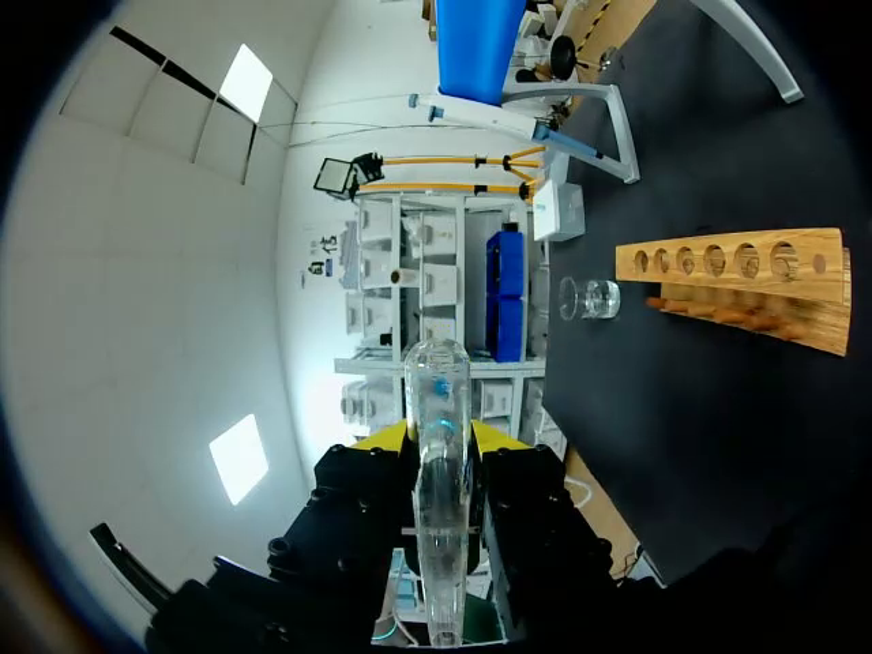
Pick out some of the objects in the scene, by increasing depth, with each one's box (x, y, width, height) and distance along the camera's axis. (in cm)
1. clear glass beaker: [559, 277, 61, 43], 37.2 cm
2. white box: [533, 180, 53, 61], 46.9 cm
3. blue storage bin: [486, 230, 39, 68], 172.6 cm
4. white box: [421, 263, 37, 44], 176.0 cm
5. white box: [420, 214, 36, 42], 177.9 cm
6. white box: [358, 202, 34, 42], 178.8 cm
7. blue storage bin: [485, 296, 38, 66], 179.6 cm
8. white box: [360, 249, 34, 40], 186.9 cm
9. white box: [421, 316, 35, 25], 189.8 cm
10. white box: [346, 293, 46, 45], 194.6 cm
11. white box: [481, 380, 31, 38], 198.1 cm
12. white plastic bin: [341, 380, 24, 44], 201.3 cm
13. white plastic bin: [360, 377, 39, 55], 202.6 cm

